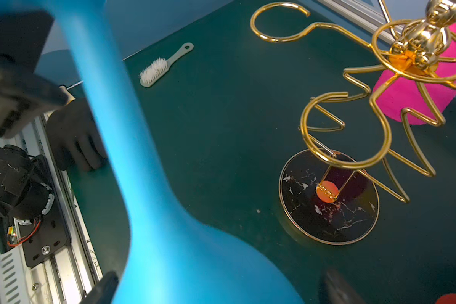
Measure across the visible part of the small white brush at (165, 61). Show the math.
Physical span ≈ 16.8 cm
Endpoints: (140, 84), (187, 42)
Span in pixels = √((187 − 140)² + (84 − 42)²) = 63 px
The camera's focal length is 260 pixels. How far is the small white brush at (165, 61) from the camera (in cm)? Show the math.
Distance = focal length × physical span / span in pixels = 260 × 16.8 / 63 = 69.3 cm
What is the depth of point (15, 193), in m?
0.379
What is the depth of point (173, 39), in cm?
70.9
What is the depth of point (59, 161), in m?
0.502
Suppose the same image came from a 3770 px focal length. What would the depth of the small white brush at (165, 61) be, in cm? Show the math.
Distance = focal length × physical span / span in pixels = 3770 × 16.8 / 63 = 1005.3 cm
